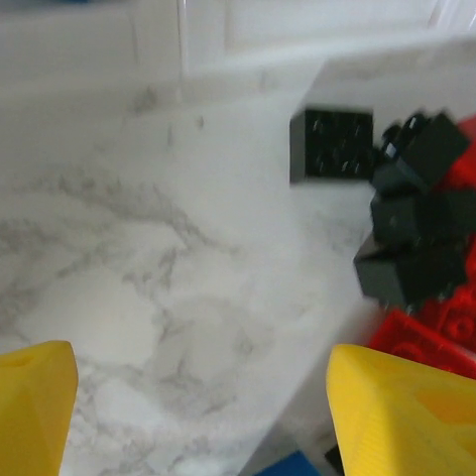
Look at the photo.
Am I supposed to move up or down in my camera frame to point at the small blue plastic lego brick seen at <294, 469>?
Down
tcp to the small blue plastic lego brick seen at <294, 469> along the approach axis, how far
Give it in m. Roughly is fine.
0.04 metres
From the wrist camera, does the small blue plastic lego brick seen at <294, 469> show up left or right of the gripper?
Right
